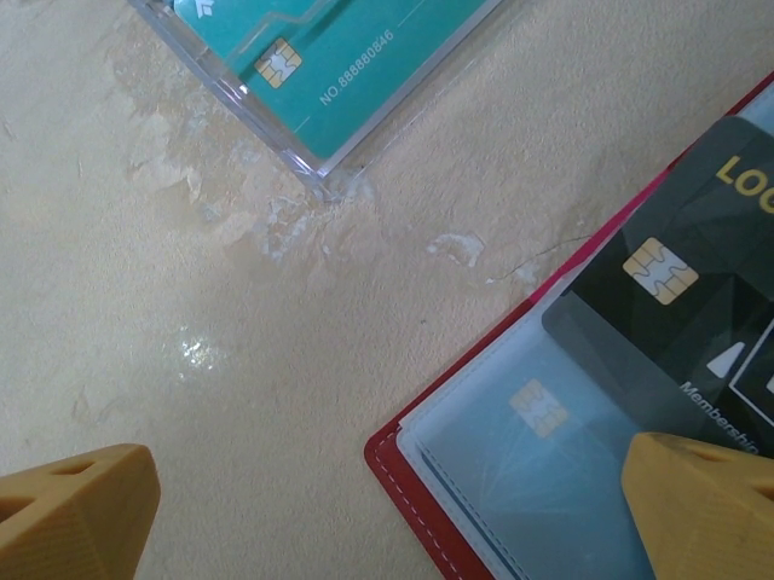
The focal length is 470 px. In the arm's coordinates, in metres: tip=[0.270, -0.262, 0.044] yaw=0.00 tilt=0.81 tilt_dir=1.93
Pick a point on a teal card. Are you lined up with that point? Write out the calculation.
Teal card: pixel (329, 65)
Going straight down, the gripper lands at: (414, 453)
Error right in the image ≈ -0.017 m
Error up in the image ≈ 0.102 m
Image right, in the arm's axes = (cos(yaw), sin(yaw)) = (cos(0.00), sin(0.00)) = (1.000, 0.000)
Image up, in the arm's axes = (-sin(yaw), cos(yaw)) = (0.000, 1.000)
Move = error right * image right + error up * image up = -0.017 * (1.000, 0.000) + 0.102 * (0.000, 1.000) = (-0.017, 0.102) m
Target = tip + move = (0.270, -0.262) + (-0.017, 0.102) = (0.253, -0.160) m
Length of the move = sqrt((-0.017)^2 + 0.102^2) = 0.103 m
Lined up (within 0.02 m)? 0.103 >= 0.02, so no
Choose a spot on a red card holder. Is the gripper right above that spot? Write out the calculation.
Red card holder: pixel (452, 555)
Going straight down, the gripper lands at: (414, 453)
Error right in the image ≈ 0.007 m
Error up in the image ≈ -0.022 m
Image right, in the arm's axes = (cos(yaw), sin(yaw)) = (cos(0.00), sin(0.00)) = (1.000, 0.000)
Image up, in the arm's axes = (-sin(yaw), cos(yaw)) = (0.000, 1.000)
Move = error right * image right + error up * image up = 0.007 * (1.000, 0.000) + (-0.022) * (0.000, 1.000) = (0.007, -0.022) m
Target = tip + move = (0.270, -0.262) + (0.007, -0.022) = (0.277, -0.284) m
Length of the move = sqrt(0.007^2 + (-0.022)^2) = 0.023 m
Lined up (within 0.02 m)? 0.023 >= 0.02, so no
